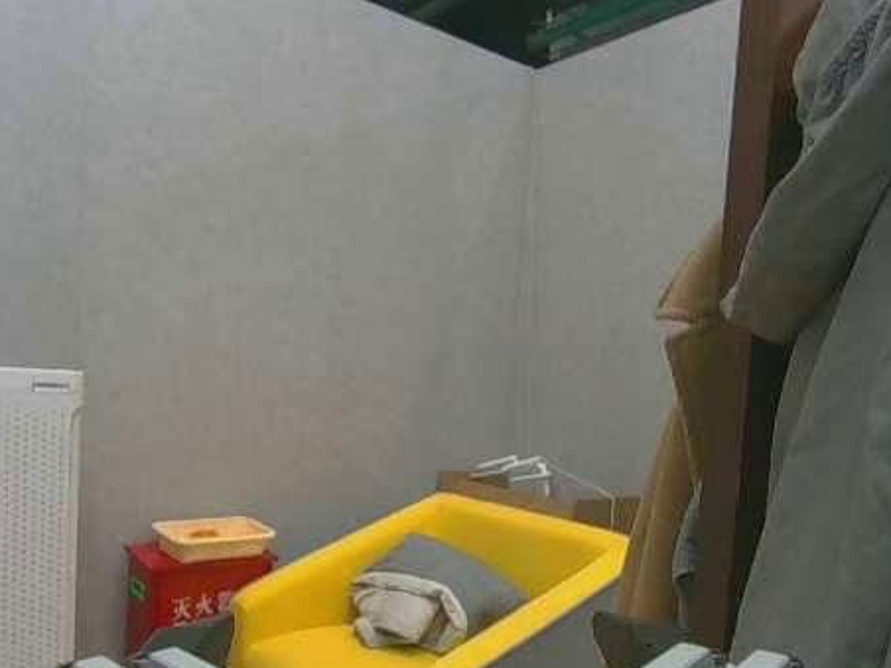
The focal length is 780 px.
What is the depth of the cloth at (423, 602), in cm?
199.8
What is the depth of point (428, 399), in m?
2.641
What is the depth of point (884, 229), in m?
0.371
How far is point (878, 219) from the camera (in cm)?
37.8
